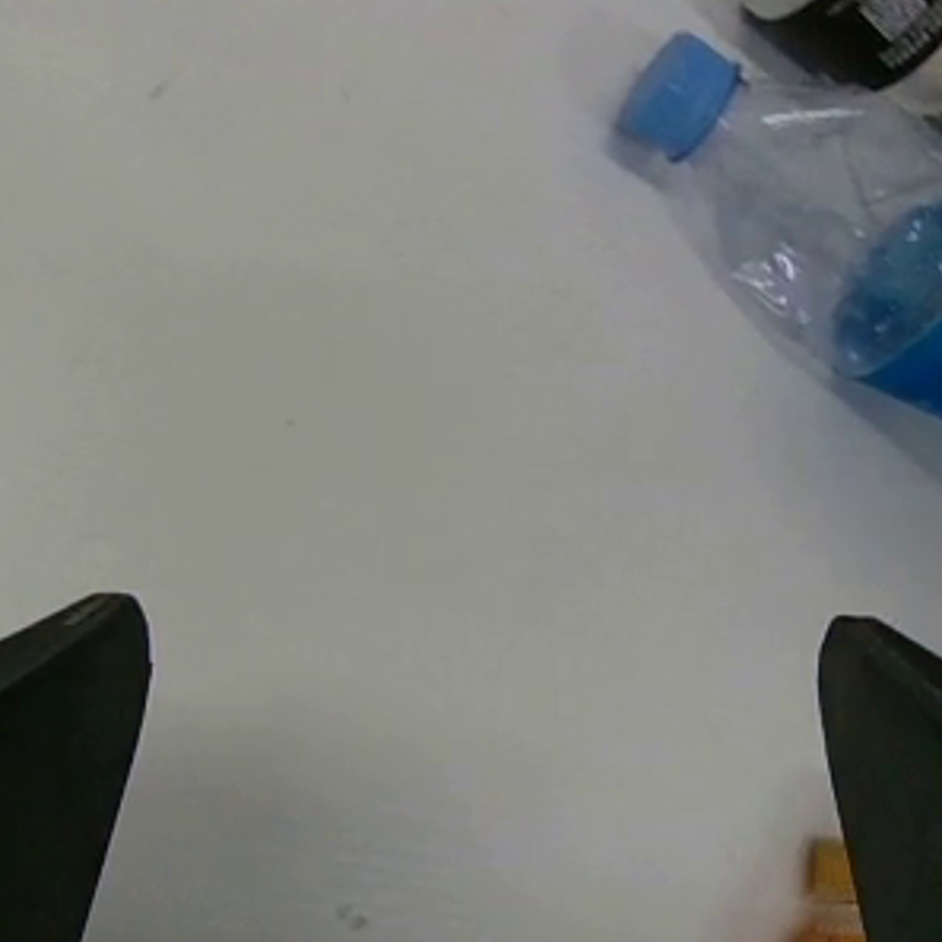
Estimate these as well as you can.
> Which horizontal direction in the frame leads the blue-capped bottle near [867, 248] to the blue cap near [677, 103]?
left
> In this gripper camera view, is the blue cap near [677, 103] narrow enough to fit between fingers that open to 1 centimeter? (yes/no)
No
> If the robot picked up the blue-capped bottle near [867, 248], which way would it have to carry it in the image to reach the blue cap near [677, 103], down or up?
up
